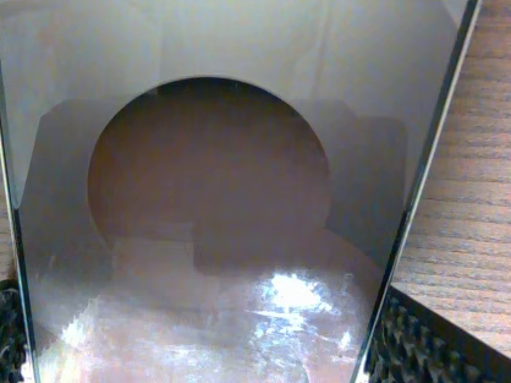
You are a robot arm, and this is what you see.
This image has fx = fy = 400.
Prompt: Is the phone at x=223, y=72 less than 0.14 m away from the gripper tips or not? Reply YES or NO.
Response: YES.

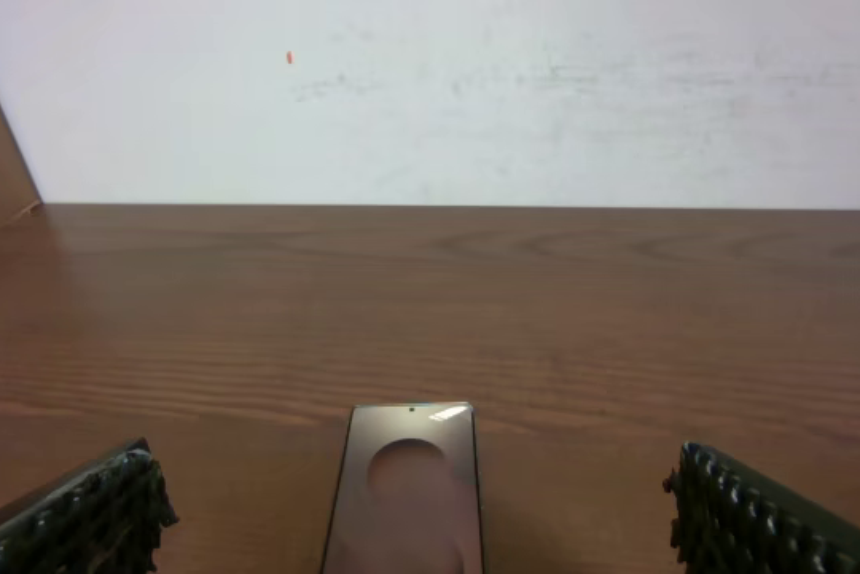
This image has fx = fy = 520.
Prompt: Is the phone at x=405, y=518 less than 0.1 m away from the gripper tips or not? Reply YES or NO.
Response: NO.

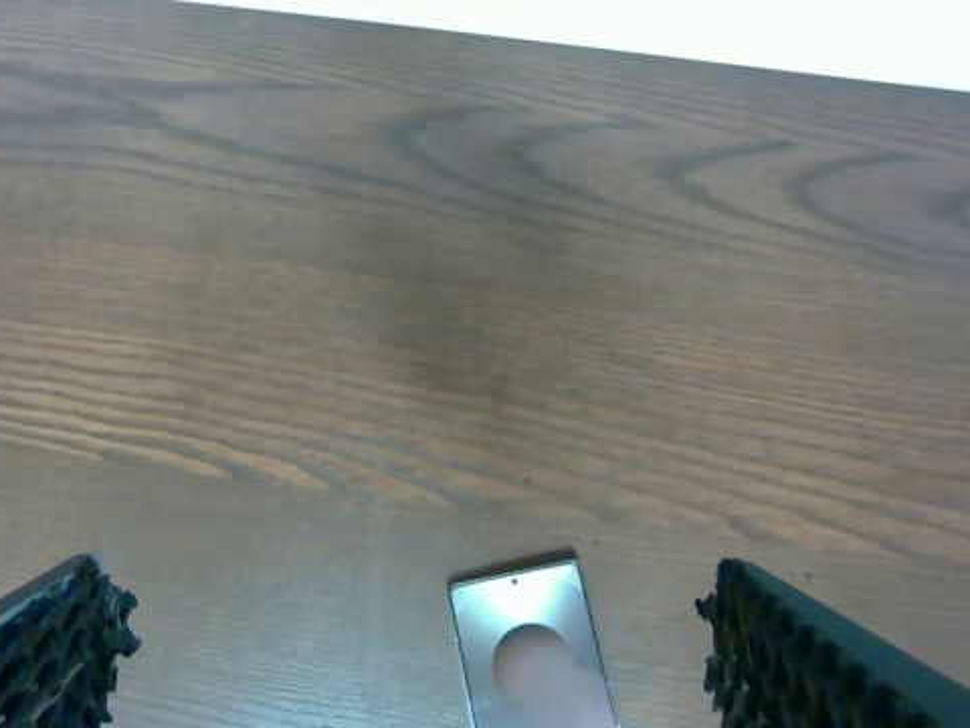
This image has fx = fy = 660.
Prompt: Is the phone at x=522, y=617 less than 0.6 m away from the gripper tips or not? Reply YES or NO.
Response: YES.

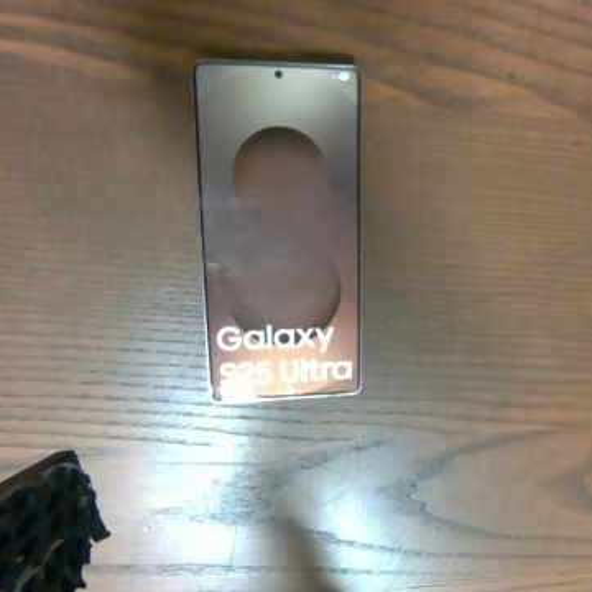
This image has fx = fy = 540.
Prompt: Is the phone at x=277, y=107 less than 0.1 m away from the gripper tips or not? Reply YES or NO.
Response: NO.

